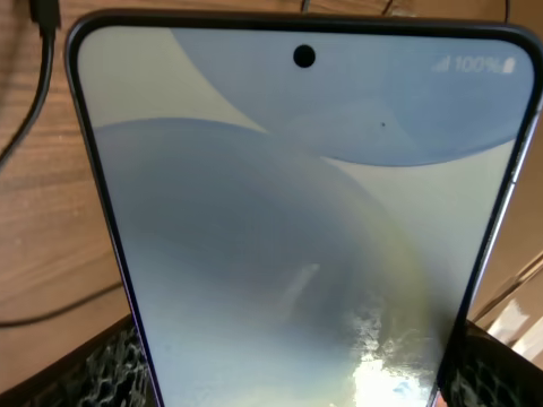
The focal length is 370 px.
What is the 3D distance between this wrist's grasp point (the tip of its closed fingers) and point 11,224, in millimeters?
256

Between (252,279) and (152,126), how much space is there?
0.035m

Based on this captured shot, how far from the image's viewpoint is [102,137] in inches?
2.55

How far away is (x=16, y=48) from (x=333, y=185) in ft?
0.688

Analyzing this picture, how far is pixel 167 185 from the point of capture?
6.7cm

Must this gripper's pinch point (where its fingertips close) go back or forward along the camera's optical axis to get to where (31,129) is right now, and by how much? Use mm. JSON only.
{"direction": "forward", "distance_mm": 138}

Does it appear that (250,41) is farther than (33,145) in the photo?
No

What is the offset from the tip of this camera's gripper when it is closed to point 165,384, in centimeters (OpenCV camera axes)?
(-3.4, 1.2, 0.1)

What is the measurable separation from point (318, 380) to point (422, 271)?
0.132 ft

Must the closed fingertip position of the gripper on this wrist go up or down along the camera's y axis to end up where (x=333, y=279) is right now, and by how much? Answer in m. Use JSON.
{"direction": "up", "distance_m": 0.018}

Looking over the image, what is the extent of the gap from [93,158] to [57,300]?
1.157ft

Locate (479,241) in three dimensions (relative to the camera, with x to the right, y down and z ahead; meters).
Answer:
(0.039, 0.007, 0.066)

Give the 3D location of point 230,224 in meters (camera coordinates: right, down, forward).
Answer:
(-0.008, 0.004, 0.070)

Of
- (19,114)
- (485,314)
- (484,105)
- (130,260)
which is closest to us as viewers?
(484,105)

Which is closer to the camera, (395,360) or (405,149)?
(405,149)

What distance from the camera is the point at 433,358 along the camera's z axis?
8.2cm

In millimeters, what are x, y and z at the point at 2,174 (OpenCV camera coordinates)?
(-165, -18, 240)

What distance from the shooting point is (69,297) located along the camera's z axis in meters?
0.373

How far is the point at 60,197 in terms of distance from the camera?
283 mm

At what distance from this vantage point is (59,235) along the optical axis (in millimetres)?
308

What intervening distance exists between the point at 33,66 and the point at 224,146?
0.661 ft

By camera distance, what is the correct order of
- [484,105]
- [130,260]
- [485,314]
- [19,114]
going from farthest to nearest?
[485,314] → [19,114] → [130,260] → [484,105]

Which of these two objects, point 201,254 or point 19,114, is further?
point 19,114

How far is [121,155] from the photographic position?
66 millimetres

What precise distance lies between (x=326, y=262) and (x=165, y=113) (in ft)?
0.131

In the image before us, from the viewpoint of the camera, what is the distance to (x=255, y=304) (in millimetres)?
79

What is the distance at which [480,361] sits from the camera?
0.072 metres
